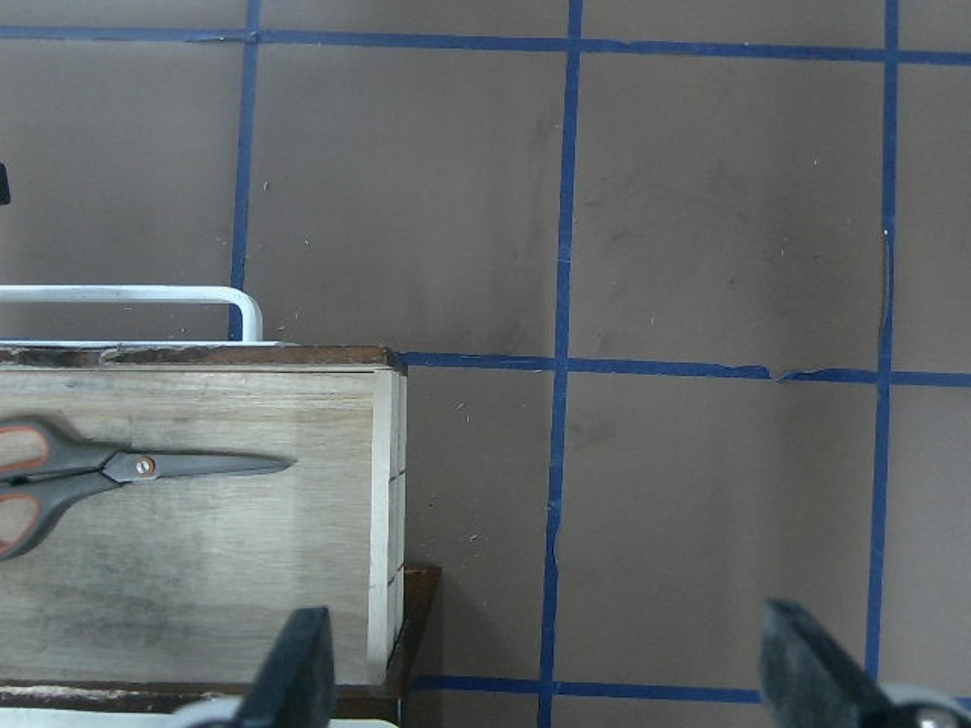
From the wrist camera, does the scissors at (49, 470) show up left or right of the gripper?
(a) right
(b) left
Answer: b
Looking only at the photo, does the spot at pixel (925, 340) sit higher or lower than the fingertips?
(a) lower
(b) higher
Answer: b
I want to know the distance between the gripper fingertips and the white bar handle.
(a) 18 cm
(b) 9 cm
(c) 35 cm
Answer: c
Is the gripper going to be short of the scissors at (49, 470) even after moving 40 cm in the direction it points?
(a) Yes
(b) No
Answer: b
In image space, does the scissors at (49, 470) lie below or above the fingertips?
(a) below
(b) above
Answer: b
